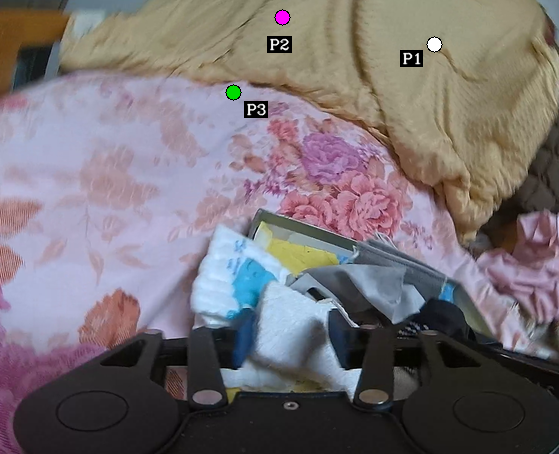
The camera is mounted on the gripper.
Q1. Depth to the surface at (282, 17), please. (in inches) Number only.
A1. 20.5

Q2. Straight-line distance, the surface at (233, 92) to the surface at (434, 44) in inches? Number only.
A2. 26.6

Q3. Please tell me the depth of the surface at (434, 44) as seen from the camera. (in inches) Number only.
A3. 25.6

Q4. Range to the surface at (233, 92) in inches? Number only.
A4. 17.9

